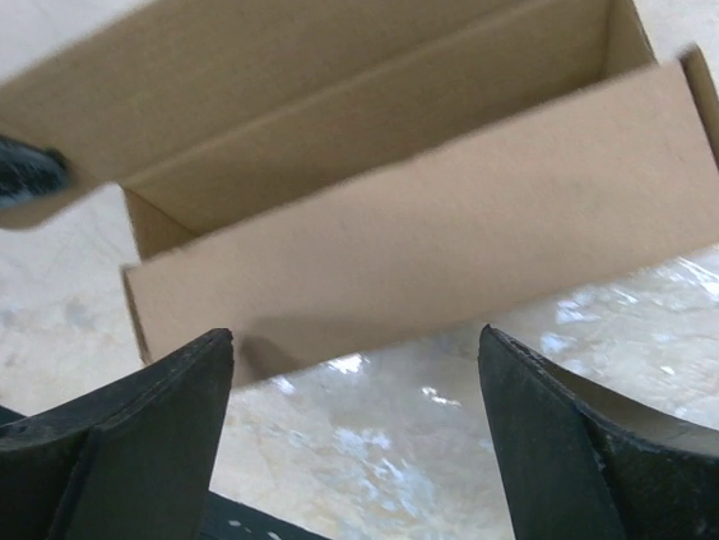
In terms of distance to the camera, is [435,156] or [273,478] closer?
[435,156]

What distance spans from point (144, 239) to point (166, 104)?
0.06 metres

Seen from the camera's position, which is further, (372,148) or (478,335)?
(478,335)

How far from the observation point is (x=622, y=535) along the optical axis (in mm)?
68

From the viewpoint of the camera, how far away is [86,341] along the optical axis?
29.0cm

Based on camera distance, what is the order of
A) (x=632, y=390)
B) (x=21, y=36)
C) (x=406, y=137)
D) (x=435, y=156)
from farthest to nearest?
(x=21, y=36) → (x=632, y=390) → (x=406, y=137) → (x=435, y=156)

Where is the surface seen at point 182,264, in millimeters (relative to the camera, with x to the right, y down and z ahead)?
(-57, -2, 162)

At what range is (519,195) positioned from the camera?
0.449 feet

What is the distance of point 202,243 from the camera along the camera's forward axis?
15.9cm

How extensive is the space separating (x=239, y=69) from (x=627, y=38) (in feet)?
0.38

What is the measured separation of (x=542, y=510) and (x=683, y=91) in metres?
0.11

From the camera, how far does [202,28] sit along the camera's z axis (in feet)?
0.42

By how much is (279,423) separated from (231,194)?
0.12 m

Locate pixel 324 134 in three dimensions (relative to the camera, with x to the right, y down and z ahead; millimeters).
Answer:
(-12, -48, 179)

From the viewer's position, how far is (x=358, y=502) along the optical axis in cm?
24.4

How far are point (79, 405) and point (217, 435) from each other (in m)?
0.05

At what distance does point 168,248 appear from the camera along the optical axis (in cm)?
19.5

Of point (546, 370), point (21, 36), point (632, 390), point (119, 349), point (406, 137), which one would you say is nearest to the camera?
point (546, 370)

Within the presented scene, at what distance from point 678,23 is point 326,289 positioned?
18.7 cm

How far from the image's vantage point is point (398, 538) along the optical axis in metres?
0.24

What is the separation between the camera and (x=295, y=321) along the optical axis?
5.99 inches

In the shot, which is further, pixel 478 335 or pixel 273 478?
pixel 273 478

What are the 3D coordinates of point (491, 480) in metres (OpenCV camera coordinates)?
(0.060, 0.096, 0.226)
